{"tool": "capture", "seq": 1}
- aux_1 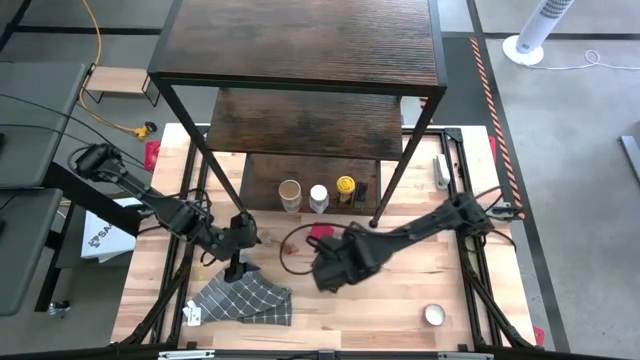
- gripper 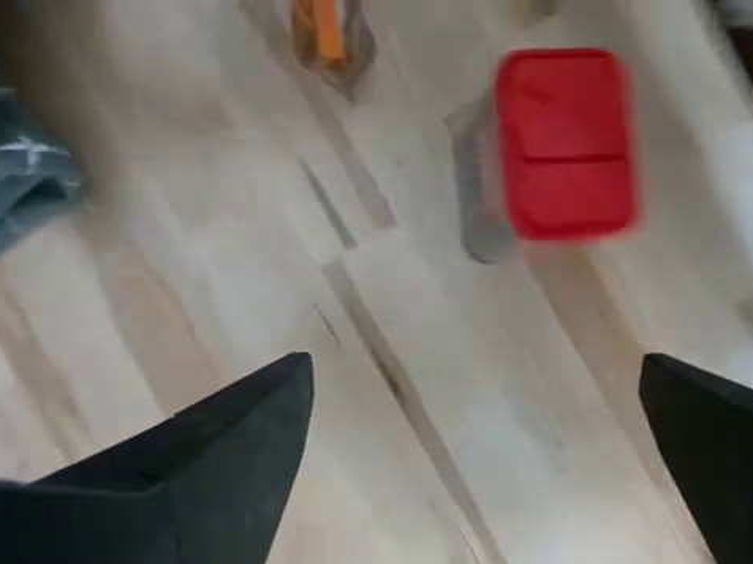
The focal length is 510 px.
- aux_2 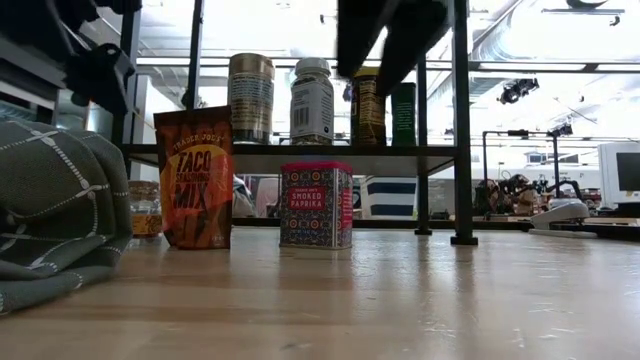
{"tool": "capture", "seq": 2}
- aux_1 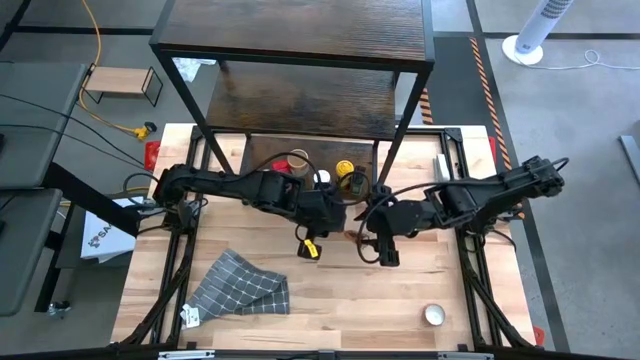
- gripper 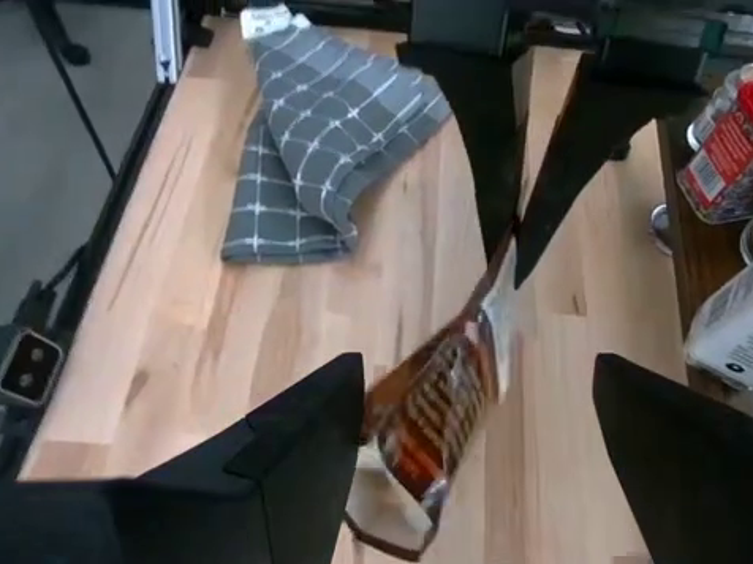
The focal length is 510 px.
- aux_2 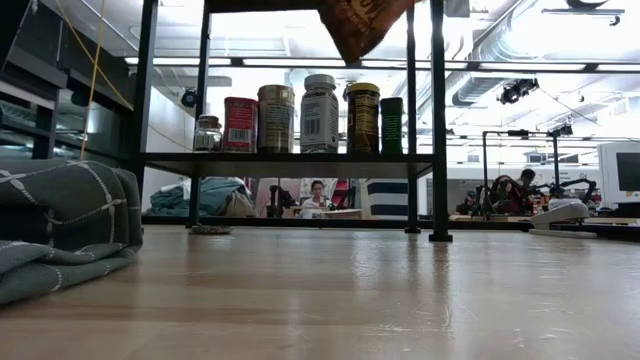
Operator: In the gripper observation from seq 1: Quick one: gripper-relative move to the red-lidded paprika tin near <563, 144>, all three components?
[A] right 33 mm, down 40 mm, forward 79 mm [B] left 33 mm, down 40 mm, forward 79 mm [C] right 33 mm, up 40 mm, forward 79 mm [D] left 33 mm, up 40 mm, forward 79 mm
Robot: [C] right 33 mm, up 40 mm, forward 79 mm
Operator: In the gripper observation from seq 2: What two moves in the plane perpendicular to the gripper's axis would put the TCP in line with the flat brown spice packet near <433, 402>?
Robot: left 11 mm, down 5 mm
